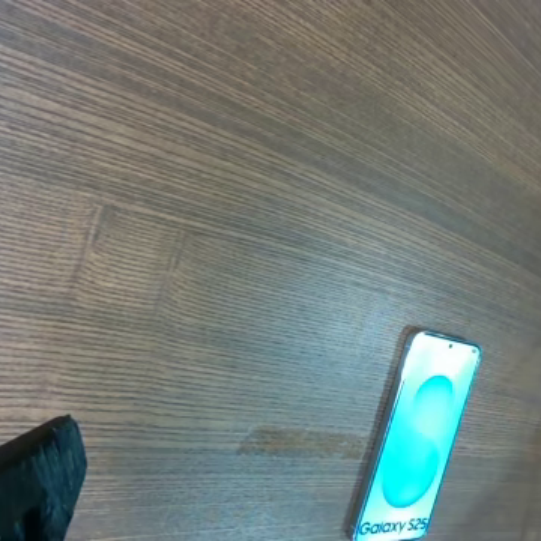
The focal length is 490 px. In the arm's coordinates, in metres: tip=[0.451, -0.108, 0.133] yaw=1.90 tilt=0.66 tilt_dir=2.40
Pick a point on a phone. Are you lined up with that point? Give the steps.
Phone: at (441, 358)
Going straight down, the gripper lands at: (136, 303)
Error right in the picture ≈ 0.189 m
Error up in the picture ≈ -0.058 m
Picture right, in the arm's axes = (cos(yaw), sin(yaw)) = (cos(1.90), sin(1.90)) = (-0.323, 0.946)
Picture up, in the arm's axes = (-sin(yaw), cos(yaw)) = (-0.946, -0.323)
Move = error right * picture right + error up * picture up = 0.189 * (-0.323, 0.946) + (-0.058) * (-0.946, -0.323) = (-0.006, 0.198) m
New position = tip + move = (0.451, -0.108) + (-0.006, 0.198) = (0.445, 0.090) m
Length of the move = sqrt((-0.006)^2 + 0.198^2) = 0.198 m
Lined up (within 0.02 m)? 0.198 >= 0.02, so no
